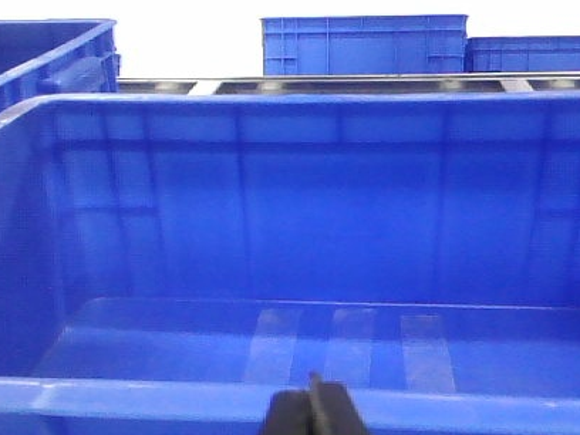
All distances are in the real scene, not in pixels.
Between the spot at column 360, row 209 and the spot at column 90, row 411, what's the distance?
32.9 centimetres
Between the spot at column 165, row 196 and the spot at column 142, row 348, what's the distance?
10.9 centimetres
Between the spot at column 46, row 110 and the spot at column 93, row 142, what's the distance?
3.7 centimetres
